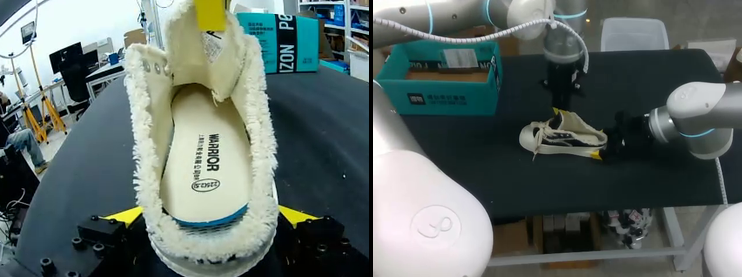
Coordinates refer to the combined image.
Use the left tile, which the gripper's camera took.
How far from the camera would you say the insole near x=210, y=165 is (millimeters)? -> 112 millimeters.
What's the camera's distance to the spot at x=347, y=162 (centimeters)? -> Around 11.8 centimeters.
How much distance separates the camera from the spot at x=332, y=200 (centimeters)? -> 9.5 centimeters or so.
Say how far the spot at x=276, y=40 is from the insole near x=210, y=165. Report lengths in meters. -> It comes to 0.370 meters.
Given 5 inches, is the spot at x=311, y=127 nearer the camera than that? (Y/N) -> N
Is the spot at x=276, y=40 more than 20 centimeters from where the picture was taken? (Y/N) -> Y
